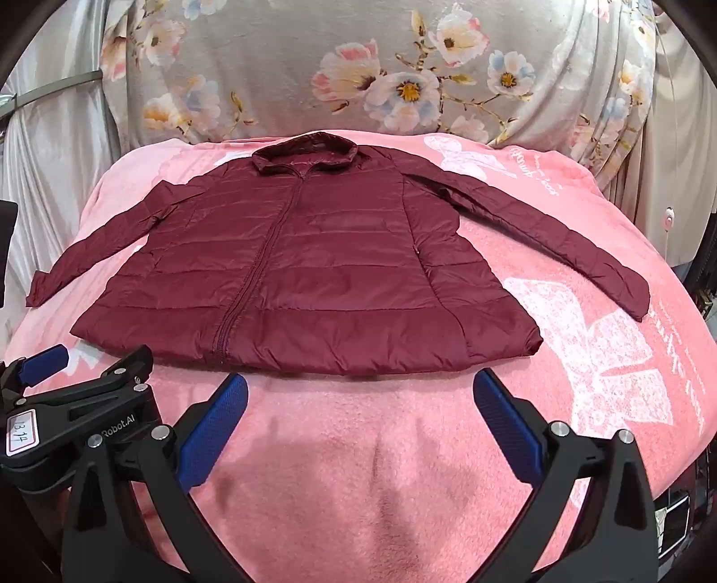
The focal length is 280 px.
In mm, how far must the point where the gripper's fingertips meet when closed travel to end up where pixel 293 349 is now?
85

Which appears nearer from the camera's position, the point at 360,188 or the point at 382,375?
the point at 382,375

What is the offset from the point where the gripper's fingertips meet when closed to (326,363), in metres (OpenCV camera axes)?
(-0.024, 0.016, 0.064)

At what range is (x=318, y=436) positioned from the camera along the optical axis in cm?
17.7

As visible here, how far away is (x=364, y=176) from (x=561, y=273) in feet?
1.229

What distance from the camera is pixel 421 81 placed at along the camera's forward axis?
1.870 ft

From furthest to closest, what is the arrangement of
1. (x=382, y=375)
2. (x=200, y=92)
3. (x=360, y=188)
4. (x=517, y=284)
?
(x=200, y=92)
(x=360, y=188)
(x=517, y=284)
(x=382, y=375)

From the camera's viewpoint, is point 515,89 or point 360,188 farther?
point 515,89

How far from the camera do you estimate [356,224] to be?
1.146 feet

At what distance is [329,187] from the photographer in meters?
0.456

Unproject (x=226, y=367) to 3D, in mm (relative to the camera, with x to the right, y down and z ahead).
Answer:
(-116, 68, 215)

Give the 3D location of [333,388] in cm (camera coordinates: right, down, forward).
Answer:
(-2.0, 7.7, 20.4)

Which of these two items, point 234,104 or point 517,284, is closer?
point 517,284

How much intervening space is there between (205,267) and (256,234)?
8.4 centimetres

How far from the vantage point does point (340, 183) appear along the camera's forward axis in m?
0.464

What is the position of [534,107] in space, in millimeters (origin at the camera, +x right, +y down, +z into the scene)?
(530, -546, 562)

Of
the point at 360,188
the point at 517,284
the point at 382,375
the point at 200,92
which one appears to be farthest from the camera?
the point at 200,92

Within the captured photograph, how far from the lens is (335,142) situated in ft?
1.803

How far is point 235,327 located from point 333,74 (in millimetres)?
669

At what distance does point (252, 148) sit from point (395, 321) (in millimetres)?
698

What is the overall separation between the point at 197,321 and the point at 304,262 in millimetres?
126

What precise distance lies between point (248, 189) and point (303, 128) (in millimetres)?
356

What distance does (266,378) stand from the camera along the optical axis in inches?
8.22

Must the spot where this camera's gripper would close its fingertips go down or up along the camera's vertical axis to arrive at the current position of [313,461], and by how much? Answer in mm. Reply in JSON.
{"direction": "down", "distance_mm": 82}

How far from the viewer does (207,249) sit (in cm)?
31.1

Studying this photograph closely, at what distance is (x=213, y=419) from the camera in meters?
0.076

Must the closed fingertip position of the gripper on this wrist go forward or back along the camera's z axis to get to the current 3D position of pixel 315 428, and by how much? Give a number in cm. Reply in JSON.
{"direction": "forward", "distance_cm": 5.1}
